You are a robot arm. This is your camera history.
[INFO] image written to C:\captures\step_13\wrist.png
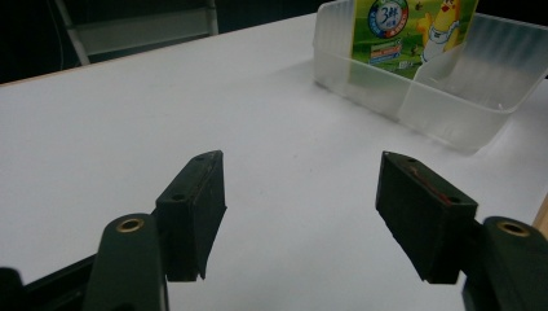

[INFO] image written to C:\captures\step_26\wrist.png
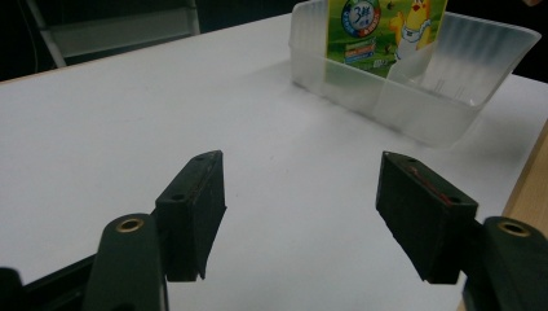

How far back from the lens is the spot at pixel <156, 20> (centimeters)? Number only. 155.1
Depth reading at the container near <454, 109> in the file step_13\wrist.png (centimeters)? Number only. 25.8
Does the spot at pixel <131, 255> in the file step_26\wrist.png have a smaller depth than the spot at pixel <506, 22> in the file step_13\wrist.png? yes
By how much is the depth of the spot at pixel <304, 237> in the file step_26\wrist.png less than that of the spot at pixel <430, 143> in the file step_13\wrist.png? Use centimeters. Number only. 8.6
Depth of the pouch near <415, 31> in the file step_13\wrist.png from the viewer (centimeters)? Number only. 30.9
